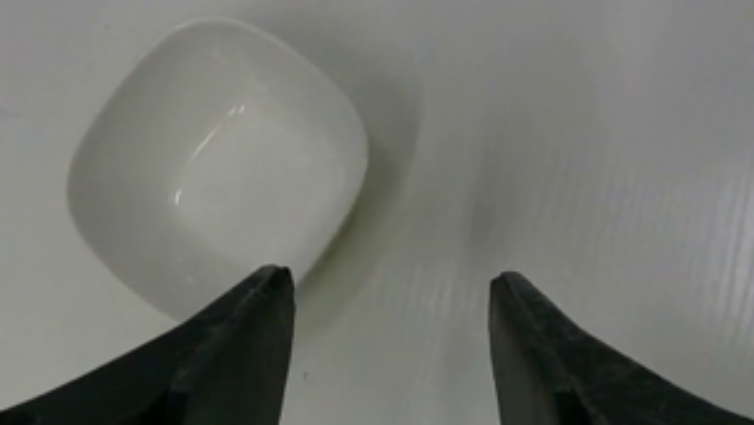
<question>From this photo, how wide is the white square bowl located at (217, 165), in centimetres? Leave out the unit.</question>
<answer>11.1</answer>
